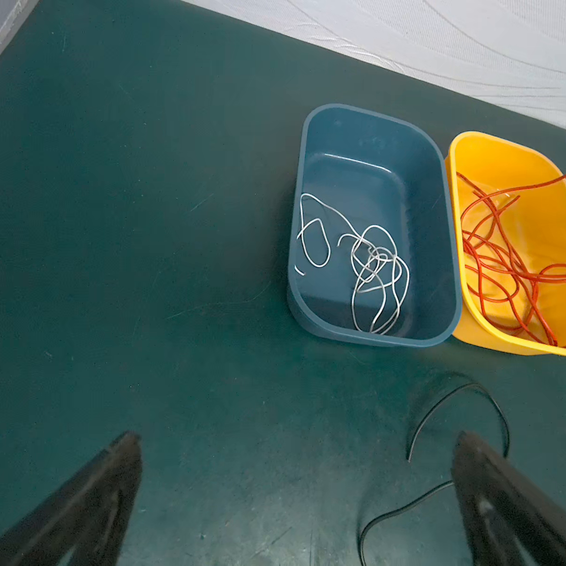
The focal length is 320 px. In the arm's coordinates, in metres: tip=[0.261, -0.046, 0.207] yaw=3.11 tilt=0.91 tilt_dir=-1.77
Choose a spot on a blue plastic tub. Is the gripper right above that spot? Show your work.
Blue plastic tub: at (371, 166)
Where the gripper would land: (243, 436)
Offset right in the image: about 0.145 m
Offset up in the image: about 0.290 m
Image right, in the arm's axes = (cos(yaw), sin(yaw)) = (cos(3.11), sin(3.11)) = (-1.000, 0.032)
Image up, in the arm's axes = (-sin(yaw), cos(yaw)) = (-0.032, -1.000)
Move = offset right * image right + offset up * image up = 0.145 * (-1.000, 0.032) + 0.290 * (-0.032, -1.000) = (-0.154, -0.285) m
New position = tip + move = (0.261, -0.046) + (-0.154, -0.285) = (0.107, -0.331) m
Length of the move = sqrt((-0.154)^2 + (-0.285)^2) = 0.324 m
Lined up (within 0.02 m)? 0.324 >= 0.02, so no
